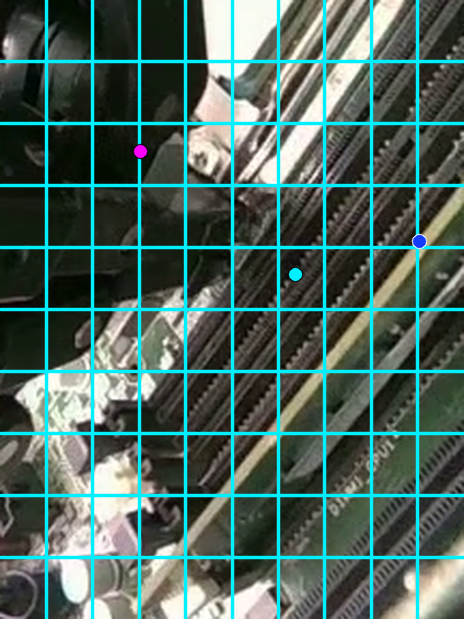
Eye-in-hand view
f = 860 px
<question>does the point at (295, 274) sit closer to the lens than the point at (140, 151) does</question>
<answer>No.</answer>
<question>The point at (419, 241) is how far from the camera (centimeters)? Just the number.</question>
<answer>12.7</answer>
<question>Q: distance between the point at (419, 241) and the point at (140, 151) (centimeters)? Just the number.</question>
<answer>4.3</answer>
